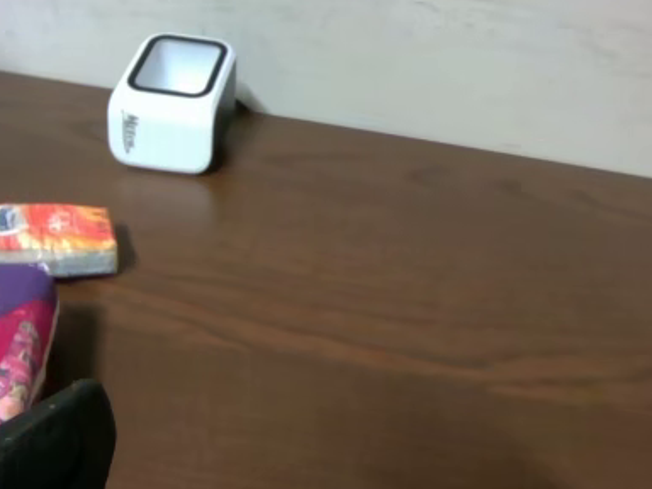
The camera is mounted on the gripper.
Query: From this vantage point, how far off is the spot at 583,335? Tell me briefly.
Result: It's about 359 mm away.
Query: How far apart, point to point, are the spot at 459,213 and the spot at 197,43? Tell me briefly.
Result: Straight line: 287 mm.
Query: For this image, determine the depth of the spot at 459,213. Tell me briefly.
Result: The depth is 479 mm.
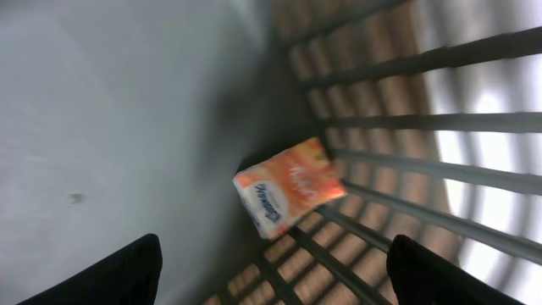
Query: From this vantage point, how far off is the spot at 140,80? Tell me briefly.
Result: It's about 173 mm away.
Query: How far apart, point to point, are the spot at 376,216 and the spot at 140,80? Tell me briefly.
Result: Straight line: 180 mm.
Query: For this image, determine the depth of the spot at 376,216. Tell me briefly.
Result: The depth is 188 mm.
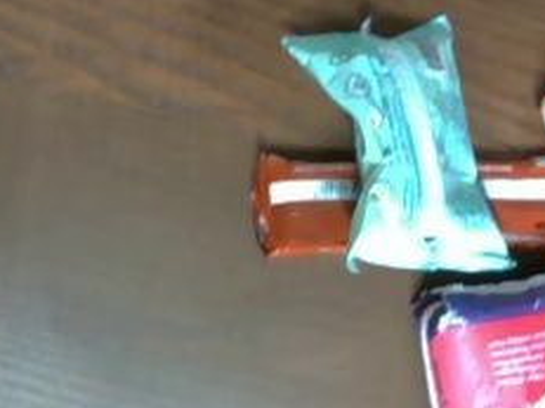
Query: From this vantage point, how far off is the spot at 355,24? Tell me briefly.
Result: It's about 377 mm away.
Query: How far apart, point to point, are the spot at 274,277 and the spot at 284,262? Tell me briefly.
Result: Straight line: 8 mm.
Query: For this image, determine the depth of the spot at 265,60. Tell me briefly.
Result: The depth is 371 mm.
